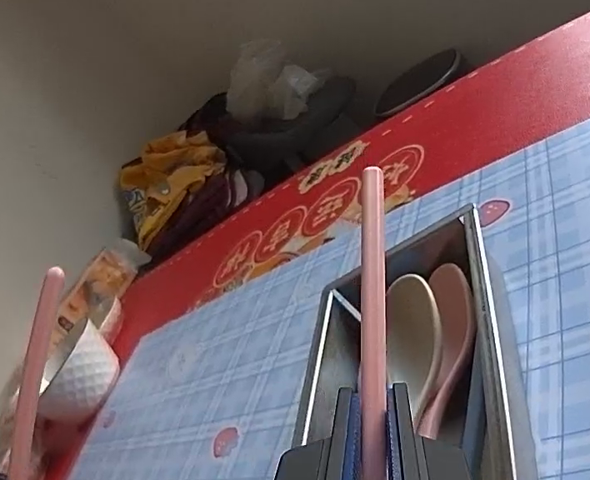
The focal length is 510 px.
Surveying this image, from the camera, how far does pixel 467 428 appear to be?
7.02 inches

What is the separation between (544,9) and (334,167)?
80.7cm

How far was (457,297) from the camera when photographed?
0.219 meters

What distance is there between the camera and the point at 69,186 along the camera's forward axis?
3.683 ft

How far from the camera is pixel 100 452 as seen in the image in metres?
0.488

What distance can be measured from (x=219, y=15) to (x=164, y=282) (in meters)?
0.850

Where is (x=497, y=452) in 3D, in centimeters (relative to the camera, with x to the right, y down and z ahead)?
(5.7, 6.1, 13.0)

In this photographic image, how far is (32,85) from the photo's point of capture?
1.130m

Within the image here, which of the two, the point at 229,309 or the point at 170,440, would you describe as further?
the point at 229,309

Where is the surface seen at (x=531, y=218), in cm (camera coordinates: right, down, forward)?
(12.8, -1.3, 26.2)

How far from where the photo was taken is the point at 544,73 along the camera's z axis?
1.245 feet

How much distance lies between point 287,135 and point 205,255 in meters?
0.497

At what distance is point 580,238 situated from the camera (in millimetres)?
223

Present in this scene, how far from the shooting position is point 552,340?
0.638ft

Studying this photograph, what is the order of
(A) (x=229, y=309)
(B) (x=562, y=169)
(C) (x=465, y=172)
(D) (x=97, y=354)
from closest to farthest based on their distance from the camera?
1. (B) (x=562, y=169)
2. (C) (x=465, y=172)
3. (A) (x=229, y=309)
4. (D) (x=97, y=354)

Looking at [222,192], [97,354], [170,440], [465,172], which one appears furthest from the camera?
[222,192]

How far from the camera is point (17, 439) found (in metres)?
0.142

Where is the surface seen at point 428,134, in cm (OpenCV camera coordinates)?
(12.0, -9.8, 45.6)

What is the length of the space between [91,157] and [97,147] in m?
0.038

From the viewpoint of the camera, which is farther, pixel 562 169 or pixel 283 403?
pixel 283 403

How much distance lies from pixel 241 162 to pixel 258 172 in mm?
49

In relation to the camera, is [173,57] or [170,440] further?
[173,57]

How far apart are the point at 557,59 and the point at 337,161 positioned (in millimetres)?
276
